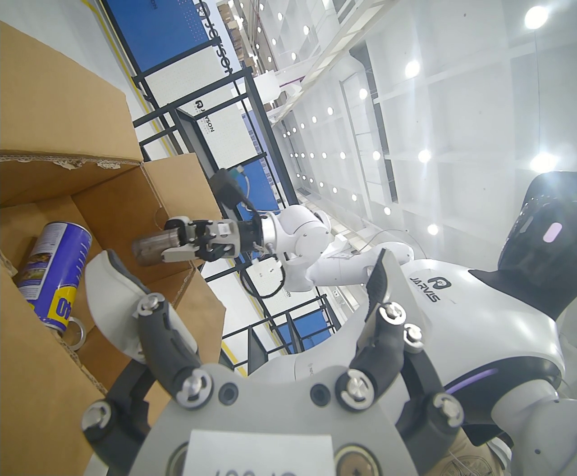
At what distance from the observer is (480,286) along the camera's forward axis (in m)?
0.351

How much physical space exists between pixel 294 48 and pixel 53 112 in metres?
6.764

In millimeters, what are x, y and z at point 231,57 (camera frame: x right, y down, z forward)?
(-579, -2412, 2705)

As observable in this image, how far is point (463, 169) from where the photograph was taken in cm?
372.5

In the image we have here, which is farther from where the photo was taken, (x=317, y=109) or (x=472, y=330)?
(x=317, y=109)

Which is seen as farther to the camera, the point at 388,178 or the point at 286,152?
the point at 286,152

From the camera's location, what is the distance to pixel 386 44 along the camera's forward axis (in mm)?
3745

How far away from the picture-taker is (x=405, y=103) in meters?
4.005

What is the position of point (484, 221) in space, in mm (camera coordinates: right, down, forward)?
(3864, -377, 3781)

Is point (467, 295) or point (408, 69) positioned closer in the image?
point (467, 295)

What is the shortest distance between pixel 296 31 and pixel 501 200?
5.557 meters

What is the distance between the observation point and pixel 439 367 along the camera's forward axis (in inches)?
11.96

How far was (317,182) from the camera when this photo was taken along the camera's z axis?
700.0cm

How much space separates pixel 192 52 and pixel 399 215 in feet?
17.013

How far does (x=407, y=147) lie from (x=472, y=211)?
1761 millimetres

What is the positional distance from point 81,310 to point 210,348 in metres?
0.218

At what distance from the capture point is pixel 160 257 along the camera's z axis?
33.1cm

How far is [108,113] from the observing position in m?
0.307

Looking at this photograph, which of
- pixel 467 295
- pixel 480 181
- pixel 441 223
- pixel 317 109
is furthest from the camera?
pixel 317 109

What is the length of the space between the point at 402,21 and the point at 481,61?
150.6 cm

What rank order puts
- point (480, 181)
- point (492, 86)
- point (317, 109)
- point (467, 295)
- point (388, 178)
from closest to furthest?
1. point (467, 295)
2. point (492, 86)
3. point (480, 181)
4. point (388, 178)
5. point (317, 109)

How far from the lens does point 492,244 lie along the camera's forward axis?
12.461 feet

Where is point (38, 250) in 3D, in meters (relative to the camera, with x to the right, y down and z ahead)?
(-0.314, 0.012, 0.264)
